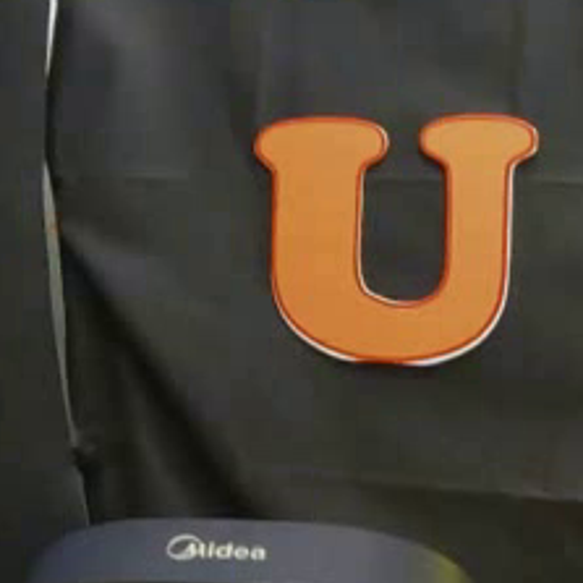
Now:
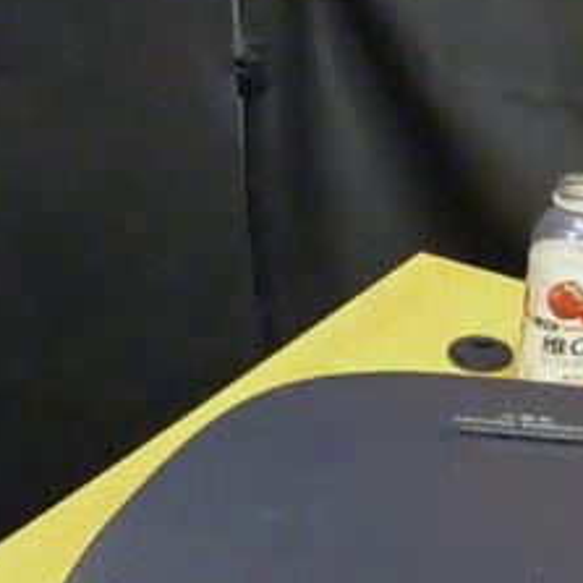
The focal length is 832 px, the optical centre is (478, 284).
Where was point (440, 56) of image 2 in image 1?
[243, 441]
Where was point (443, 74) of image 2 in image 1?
[247, 456]
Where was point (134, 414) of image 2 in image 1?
out of view
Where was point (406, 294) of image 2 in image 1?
out of view
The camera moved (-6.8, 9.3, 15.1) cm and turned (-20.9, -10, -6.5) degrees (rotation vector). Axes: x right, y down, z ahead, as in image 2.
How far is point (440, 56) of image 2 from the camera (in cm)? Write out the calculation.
Same point in image 1: (243, 441)
Lens distortion: too large to triangulate
Estimated depth ≈ 78.9 cm
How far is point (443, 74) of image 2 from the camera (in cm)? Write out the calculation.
Same point in image 1: (247, 456)
Lens distortion: too large to triangulate
Estimated depth ≈ 79.4 cm
